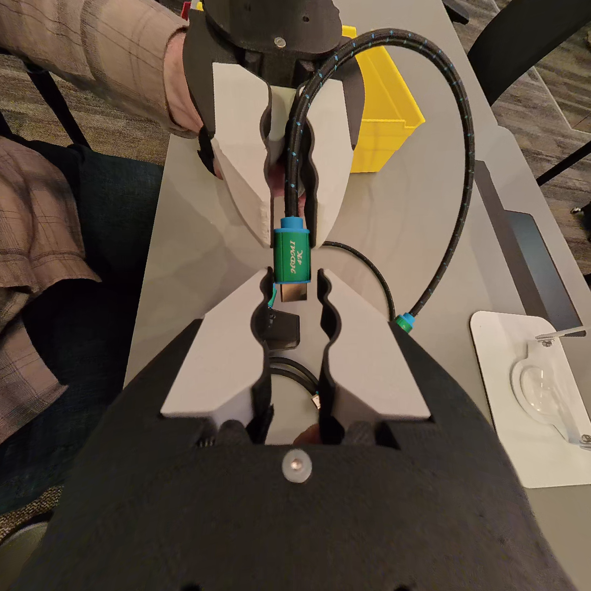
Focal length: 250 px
(1) Depth to the point at x=369, y=191, please. In mm, please. Leave out the unit.
Solution: 430
(2) Depth to the point at x=469, y=420, please. In mm, please. Leave out the unit.
Solution: 62
(3) Depth to the point at x=399, y=130, please. In mm, please. Leave out the unit.
Solution: 357
(4) Depth to the point at x=232, y=49, please. In mm, please. Leave out the unit.
Solution: 126
(5) Depth to the point at x=395, y=286, please. In mm, please. Leave out the unit.
Solution: 371
(6) Depth to the point at x=209, y=84, please. In mm, please. Leave out the unit.
Solution: 119
